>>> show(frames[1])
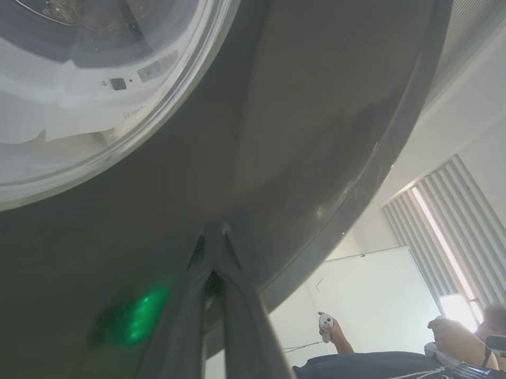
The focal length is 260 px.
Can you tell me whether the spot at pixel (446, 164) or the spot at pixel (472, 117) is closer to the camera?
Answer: The spot at pixel (472, 117)
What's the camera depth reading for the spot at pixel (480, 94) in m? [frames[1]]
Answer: 1.57 m
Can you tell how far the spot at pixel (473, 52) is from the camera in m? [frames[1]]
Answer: 1.46 m
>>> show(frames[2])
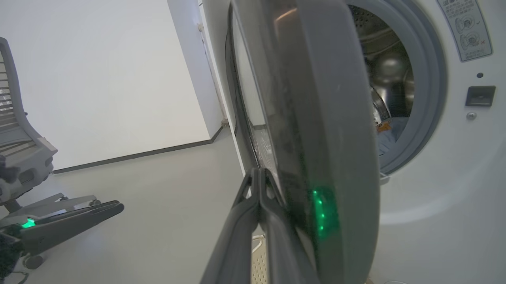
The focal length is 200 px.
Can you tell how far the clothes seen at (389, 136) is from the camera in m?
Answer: 0.41 m
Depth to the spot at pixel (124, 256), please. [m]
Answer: 0.68 m
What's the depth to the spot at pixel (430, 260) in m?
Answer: 0.28 m
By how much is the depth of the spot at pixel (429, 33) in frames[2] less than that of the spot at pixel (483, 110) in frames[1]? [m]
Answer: 1.40 m
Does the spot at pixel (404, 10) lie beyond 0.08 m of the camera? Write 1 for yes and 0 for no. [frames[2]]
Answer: 1
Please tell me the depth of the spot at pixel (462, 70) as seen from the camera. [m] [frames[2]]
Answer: 0.19 m
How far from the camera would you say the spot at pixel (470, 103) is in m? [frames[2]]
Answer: 0.20 m
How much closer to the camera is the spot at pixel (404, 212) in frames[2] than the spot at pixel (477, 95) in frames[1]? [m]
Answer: 1.29 m
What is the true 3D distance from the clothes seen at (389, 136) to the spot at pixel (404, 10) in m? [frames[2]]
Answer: 0.27 m
